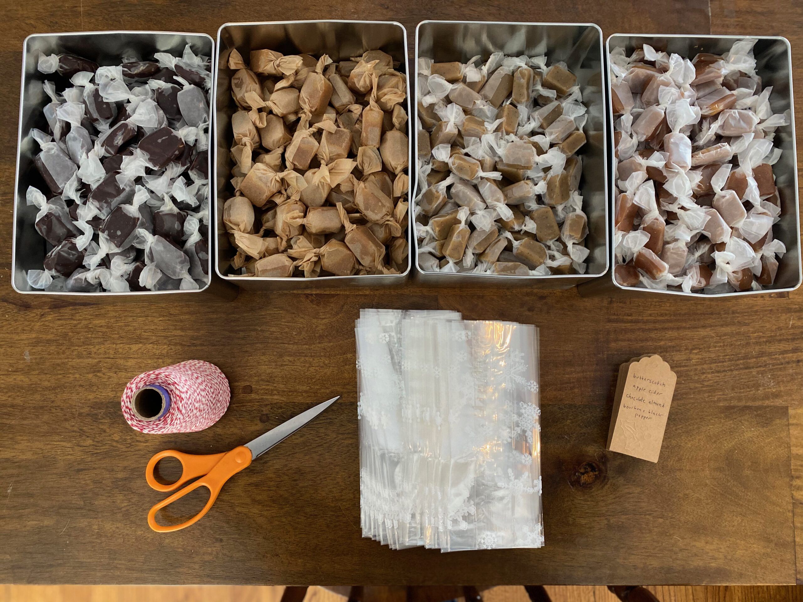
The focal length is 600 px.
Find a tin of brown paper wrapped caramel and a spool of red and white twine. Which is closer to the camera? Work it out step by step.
Tin of brown paper wrapped caramel: at (316, 166), depth ≈ 56.7 cm
Spool of red and white twine: at (177, 398), depth ≈ 49.0 cm
Depths: 49.0 < 56.7
Closer: spool of red and white twine
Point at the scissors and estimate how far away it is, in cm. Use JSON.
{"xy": [219, 466], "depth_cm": 56.2}
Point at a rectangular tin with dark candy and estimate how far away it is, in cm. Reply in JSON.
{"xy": [38, 120], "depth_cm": 56.7}
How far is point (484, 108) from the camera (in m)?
0.574
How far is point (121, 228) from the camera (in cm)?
53.4
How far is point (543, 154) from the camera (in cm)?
56.8
